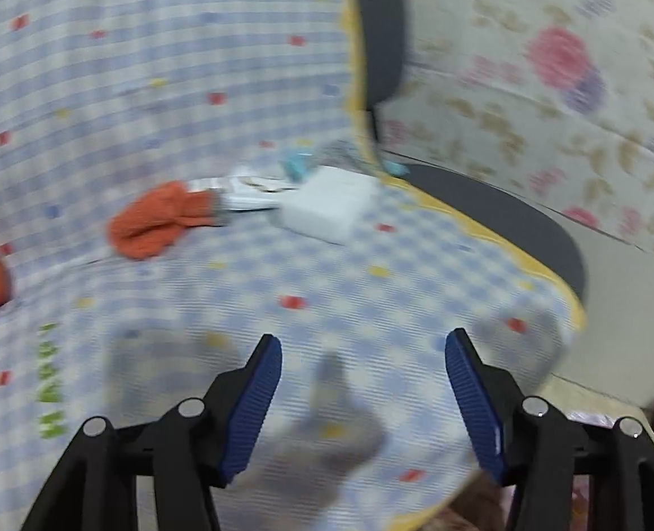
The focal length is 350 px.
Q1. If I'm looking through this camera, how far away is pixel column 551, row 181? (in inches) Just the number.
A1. 20.4

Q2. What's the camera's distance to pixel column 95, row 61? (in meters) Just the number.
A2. 0.241

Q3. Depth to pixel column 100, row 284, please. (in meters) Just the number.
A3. 0.255

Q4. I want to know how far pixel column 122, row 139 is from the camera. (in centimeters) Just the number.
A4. 29.7

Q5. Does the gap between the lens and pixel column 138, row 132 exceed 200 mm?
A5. yes

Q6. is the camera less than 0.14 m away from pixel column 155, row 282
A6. no

